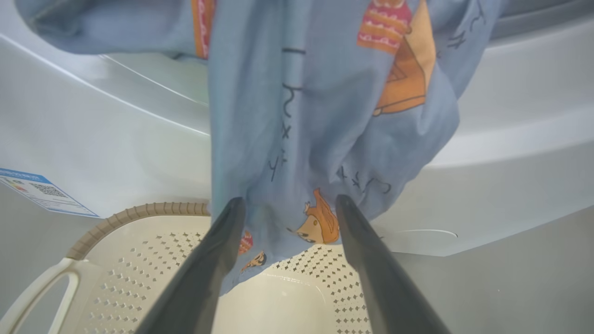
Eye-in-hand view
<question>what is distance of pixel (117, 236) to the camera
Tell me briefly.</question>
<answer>Roughly 7.5 inches.</answer>
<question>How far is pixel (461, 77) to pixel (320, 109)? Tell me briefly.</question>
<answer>Close to 2.6 inches.</answer>
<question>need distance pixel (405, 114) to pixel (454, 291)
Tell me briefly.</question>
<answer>Somewhere around 15.8 inches.</answer>
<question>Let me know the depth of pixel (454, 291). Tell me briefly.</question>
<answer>Looks like 13.9 inches.</answer>
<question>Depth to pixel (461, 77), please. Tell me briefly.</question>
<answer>Maybe 3.9 inches.</answer>
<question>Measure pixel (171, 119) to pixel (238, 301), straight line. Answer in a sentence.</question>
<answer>That's roughly 10.0 inches.</answer>
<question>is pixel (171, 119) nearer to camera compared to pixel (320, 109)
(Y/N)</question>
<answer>N</answer>
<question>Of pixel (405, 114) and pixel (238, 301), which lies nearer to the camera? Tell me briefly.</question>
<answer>Pixel (405, 114).</answer>
